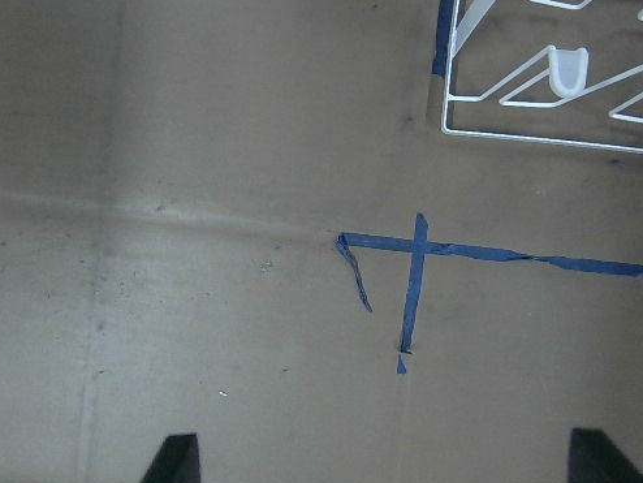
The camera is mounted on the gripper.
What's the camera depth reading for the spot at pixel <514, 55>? 46.5 centimetres.
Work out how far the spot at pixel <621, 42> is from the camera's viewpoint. 46.1 centimetres.
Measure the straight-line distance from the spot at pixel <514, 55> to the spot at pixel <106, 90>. 32.1 centimetres.
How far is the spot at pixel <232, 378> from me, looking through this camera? 48.7 centimetres.
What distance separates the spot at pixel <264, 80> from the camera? 47.4 centimetres.
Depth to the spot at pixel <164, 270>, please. 48.4 centimetres.
